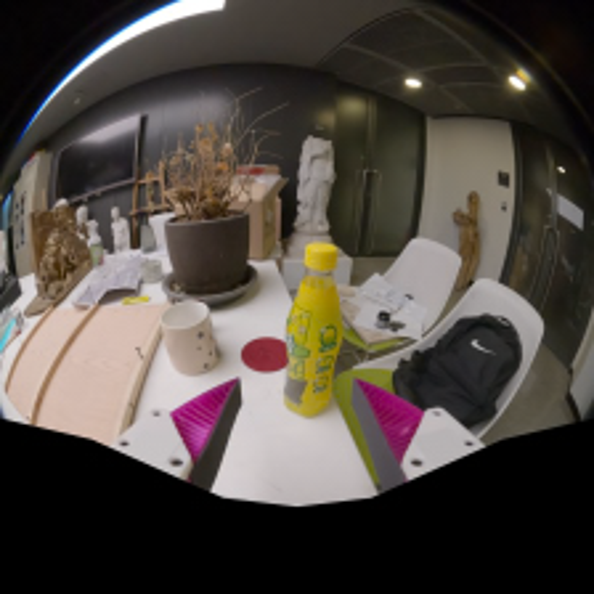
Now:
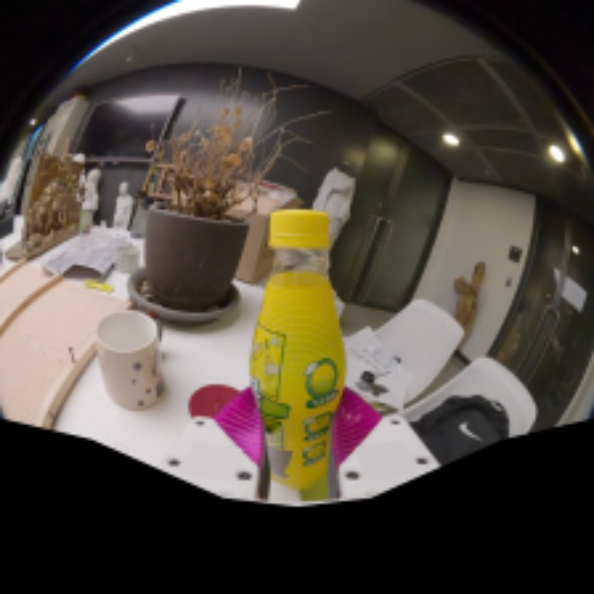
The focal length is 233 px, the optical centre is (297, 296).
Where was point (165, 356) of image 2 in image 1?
[213, 331]
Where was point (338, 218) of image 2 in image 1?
[325, 181]
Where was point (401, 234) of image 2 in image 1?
[390, 180]
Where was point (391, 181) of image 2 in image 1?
[366, 133]
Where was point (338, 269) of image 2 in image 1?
[338, 228]
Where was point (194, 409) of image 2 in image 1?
[246, 359]
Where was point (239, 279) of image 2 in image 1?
[253, 258]
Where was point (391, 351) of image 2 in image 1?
[402, 290]
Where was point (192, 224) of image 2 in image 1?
[206, 226]
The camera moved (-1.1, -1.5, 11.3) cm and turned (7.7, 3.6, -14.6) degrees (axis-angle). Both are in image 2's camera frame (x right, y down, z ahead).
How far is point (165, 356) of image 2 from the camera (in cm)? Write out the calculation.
In image 1: (213, 331)
Lens distortion: too large to triangulate
Depth by eye ≈ 31.7 cm
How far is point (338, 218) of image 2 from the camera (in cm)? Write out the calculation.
In image 1: (325, 181)
Lens distortion: too large to triangulate
Depth by eye ≈ 211.4 cm
